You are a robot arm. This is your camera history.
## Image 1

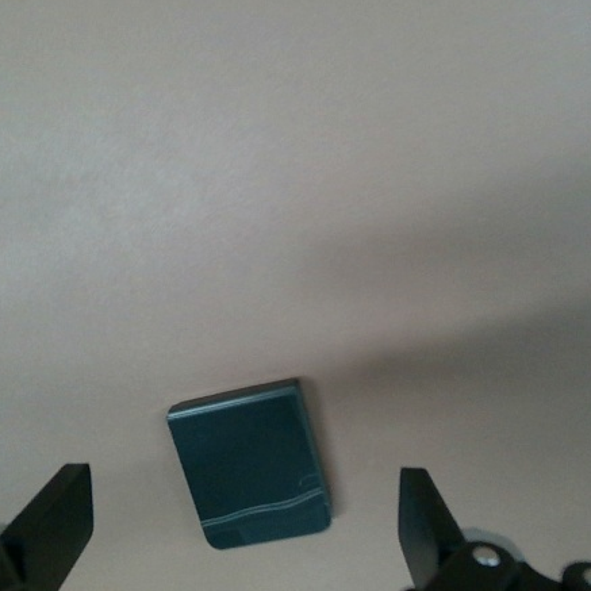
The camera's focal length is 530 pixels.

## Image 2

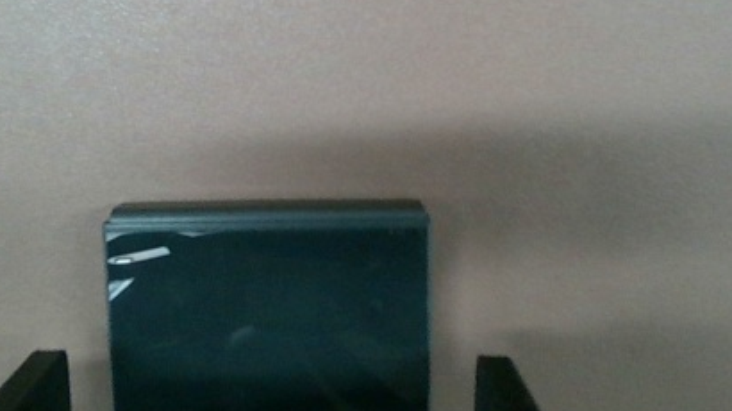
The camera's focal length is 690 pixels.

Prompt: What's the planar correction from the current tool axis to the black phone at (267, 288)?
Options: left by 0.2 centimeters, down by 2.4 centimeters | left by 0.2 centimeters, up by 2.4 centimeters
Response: left by 0.2 centimeters, up by 2.4 centimeters

